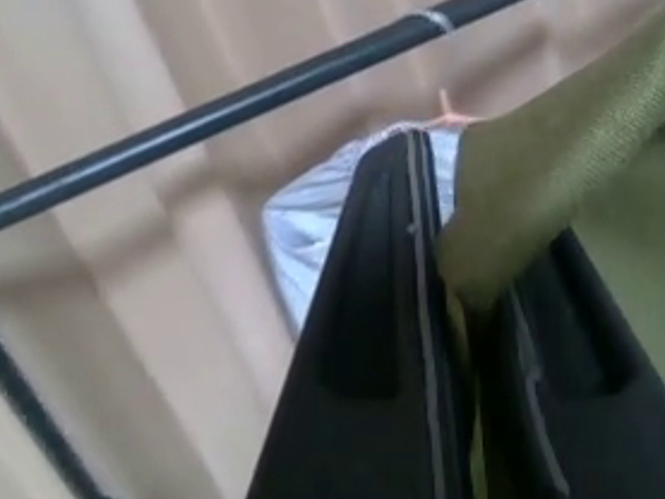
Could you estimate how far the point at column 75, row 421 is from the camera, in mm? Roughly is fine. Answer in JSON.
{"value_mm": 807}
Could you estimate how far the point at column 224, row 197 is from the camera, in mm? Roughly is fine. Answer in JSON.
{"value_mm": 710}
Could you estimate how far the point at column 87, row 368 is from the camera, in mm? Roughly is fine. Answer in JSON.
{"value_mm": 810}
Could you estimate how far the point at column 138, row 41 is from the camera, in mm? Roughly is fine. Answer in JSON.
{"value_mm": 617}
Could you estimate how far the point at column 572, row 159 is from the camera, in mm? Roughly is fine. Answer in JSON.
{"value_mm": 98}
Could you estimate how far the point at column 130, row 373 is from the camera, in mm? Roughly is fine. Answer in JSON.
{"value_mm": 857}
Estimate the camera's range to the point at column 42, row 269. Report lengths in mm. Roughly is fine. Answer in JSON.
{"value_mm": 755}
